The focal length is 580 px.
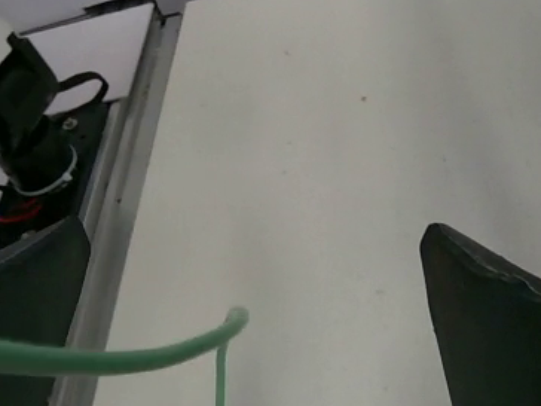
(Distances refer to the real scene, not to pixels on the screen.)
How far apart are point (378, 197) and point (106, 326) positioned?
0.233m

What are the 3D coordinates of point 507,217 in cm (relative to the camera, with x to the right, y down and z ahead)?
(16.6, 1.0, 40.6)

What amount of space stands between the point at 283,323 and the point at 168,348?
8.2 cm

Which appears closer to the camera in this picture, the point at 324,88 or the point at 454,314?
the point at 454,314

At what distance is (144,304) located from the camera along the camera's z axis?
18.01 inches

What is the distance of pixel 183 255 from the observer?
479mm

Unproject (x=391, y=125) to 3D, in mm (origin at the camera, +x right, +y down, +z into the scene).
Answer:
(105, -67, 499)

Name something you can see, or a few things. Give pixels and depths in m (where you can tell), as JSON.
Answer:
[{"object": "cable", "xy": [26, 353]}, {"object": "table", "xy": [470, 72], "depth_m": 0.511}]

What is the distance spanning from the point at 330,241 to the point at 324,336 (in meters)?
0.077

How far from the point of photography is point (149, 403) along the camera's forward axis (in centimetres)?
40.2

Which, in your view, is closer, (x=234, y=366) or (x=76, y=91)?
(x=234, y=366)

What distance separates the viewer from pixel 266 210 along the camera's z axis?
48.1 centimetres

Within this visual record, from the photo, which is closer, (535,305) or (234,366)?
(535,305)

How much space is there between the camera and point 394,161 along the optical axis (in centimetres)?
47.2

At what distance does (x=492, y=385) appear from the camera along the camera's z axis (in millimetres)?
105

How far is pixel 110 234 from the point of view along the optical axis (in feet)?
1.712

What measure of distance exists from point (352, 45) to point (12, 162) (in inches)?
13.52

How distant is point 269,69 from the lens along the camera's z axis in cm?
60.9
